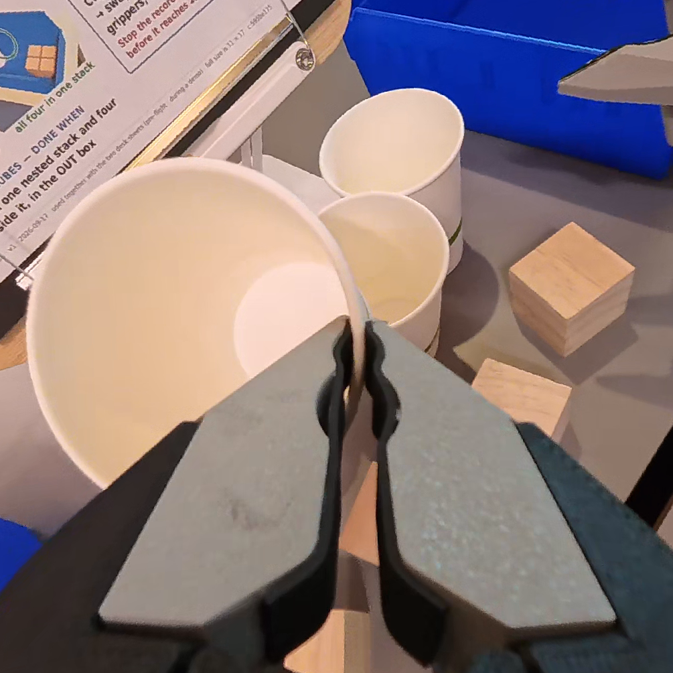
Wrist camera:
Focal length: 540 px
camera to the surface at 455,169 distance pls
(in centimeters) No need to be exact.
32 centimeters
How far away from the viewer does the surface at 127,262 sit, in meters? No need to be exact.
0.15 meters
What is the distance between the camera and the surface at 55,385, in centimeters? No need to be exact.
15 centimeters
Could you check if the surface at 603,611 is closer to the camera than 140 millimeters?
Yes
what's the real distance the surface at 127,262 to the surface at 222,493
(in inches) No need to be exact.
4 inches
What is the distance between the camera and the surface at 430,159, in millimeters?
377 millimeters
